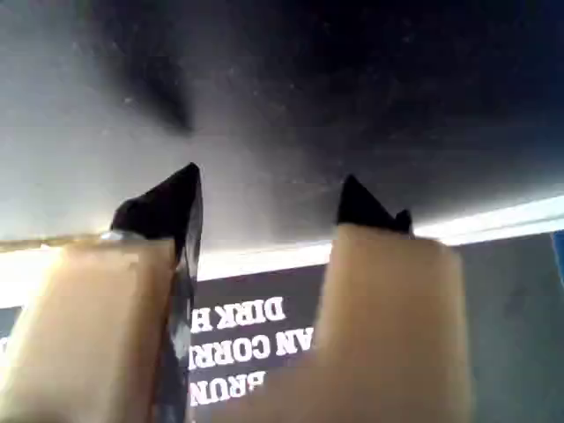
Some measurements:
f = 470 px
what is distance of the surface at (x=235, y=374) to the camera
Answer: It's about 0.555m away.
Work out how far the surface at (x=518, y=323) is from the camera's viewpoint.
Answer: 0.540m or so.
Is the surface at (x=208, y=303) less than 0.3m from the camera?
Answer: no
How far apart, point to point, are the surface at (x=248, y=372) and the surface at (x=518, y=323)?
Answer: About 0.323m, straight-line.
What's the distance between the surface at (x=229, y=283) and the surface at (x=208, y=303)?
Answer: About 0.035m apart.
depth of the surface at (x=542, y=367)
Answer: Roughly 0.536m from the viewpoint.
What's the camera depth reading for the surface at (x=517, y=264)?
Answer: It's 0.543m away.
